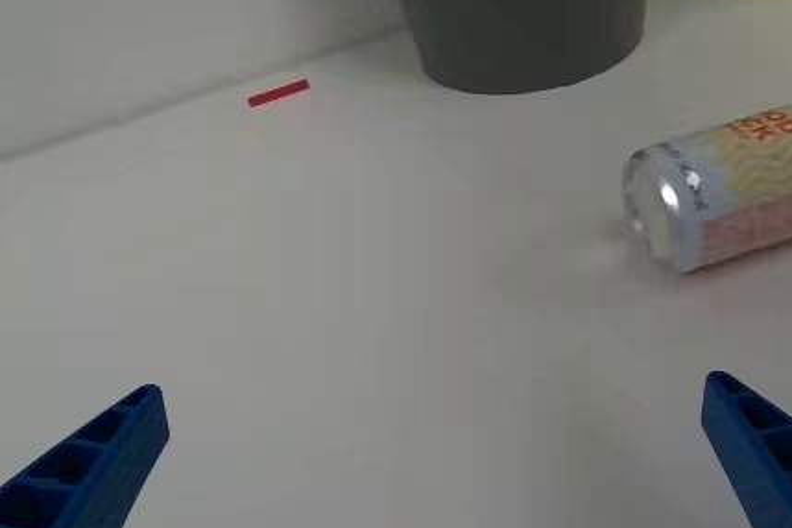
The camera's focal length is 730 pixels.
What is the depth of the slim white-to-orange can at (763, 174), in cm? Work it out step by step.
Real size ≈ 5.0 cm
Edge pixels: (747, 119), (784, 241)
Size in the image = √((784 − 747)² + (241 − 119)²) = 127 px
Distance from the camera = focal length × real size / size in the image = 730 × 5.0 / 127 = 28.7 cm
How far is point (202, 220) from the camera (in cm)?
41.1
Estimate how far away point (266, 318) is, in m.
0.33
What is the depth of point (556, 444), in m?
0.25
